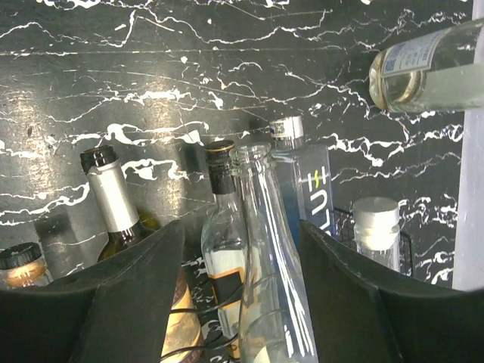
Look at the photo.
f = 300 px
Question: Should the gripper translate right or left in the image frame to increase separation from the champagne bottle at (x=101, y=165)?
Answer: right

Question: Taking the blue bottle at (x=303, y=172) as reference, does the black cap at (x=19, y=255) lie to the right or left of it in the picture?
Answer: left

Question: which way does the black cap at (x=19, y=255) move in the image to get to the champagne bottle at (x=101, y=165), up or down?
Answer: up

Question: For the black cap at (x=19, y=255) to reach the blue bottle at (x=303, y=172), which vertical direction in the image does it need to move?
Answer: up

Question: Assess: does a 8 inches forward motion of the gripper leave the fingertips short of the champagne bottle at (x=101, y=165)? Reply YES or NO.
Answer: NO

